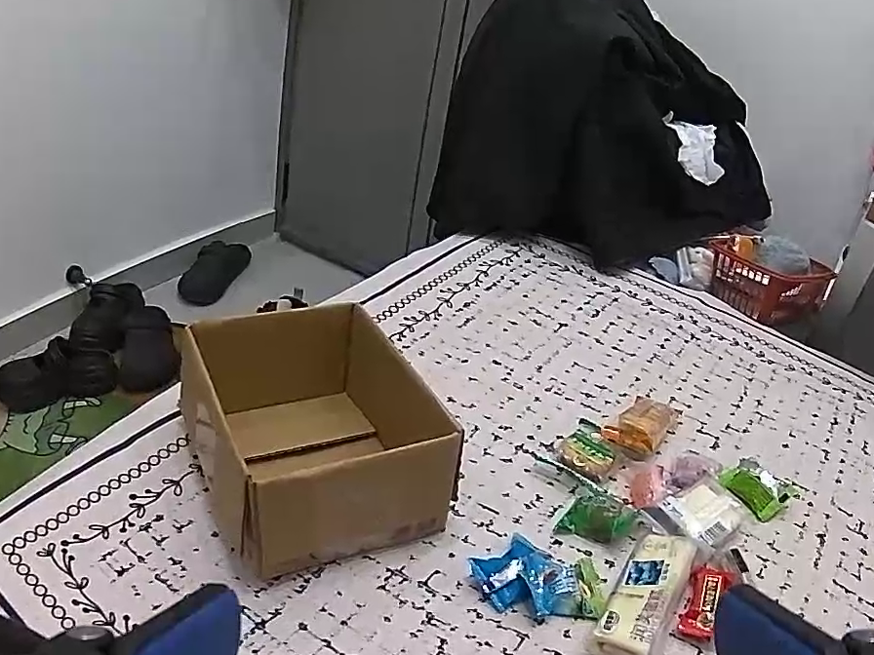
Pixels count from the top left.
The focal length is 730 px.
Operator: Is more or less of the red basket at x=771, y=296 found on the photo's right half than on its left half?
Robot: more
Operator: Starting from the middle of the photo, should the arm slide right or left to avoid the red basket at x=771, y=296?
Robot: left
